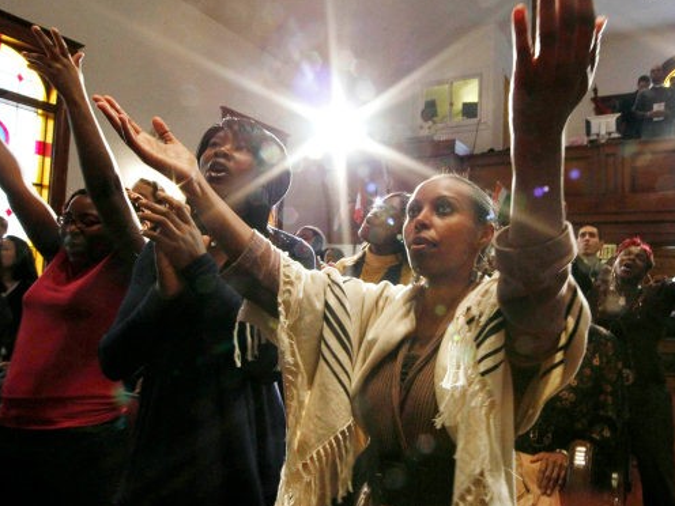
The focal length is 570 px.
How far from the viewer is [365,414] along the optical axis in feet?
3.16

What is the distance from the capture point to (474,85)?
7987mm

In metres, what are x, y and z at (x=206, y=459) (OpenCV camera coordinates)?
(-0.24, 0.38, 1.08)

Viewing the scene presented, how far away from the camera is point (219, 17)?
6.52m

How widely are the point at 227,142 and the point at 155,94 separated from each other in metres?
4.88

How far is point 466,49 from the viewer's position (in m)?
8.01

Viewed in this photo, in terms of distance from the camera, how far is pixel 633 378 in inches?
97.2

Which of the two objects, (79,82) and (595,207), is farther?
(595,207)

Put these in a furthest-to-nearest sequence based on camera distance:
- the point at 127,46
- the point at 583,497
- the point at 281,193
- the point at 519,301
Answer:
the point at 127,46
the point at 583,497
the point at 281,193
the point at 519,301

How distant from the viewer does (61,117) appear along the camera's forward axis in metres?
4.91

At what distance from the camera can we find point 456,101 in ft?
26.9

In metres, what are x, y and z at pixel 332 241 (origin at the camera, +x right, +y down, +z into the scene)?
(-0.06, -0.16, 8.04)

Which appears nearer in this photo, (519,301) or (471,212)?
(519,301)

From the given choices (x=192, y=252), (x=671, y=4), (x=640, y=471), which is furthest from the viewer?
(x=671, y=4)

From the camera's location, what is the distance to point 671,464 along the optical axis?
96.1 inches

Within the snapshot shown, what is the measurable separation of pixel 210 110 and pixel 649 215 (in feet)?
16.0

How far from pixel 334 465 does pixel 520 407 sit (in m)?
0.32

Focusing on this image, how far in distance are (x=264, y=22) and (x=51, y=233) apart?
5.66 metres

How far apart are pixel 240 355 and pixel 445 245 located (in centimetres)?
41

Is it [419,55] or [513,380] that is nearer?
[513,380]

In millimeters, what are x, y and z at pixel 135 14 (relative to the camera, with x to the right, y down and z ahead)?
(-1914, -2266, 5531)

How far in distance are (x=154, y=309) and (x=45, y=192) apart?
14.0 feet

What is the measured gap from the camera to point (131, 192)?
4.06ft
